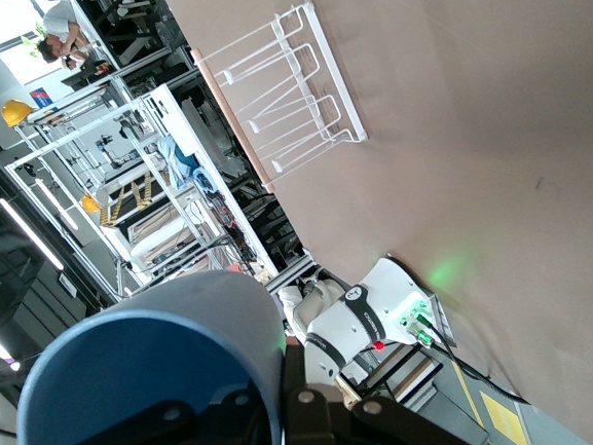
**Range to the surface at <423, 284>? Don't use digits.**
Eight hundred thirty-nine millimetres.

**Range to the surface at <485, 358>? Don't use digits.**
Seven hundred ninety-two millimetres.

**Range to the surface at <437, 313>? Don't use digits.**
Eight hundred thirty-nine millimetres.

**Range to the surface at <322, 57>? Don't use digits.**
Six hundred forty-eight millimetres.

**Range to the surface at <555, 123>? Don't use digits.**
Three hundred seventy millimetres.

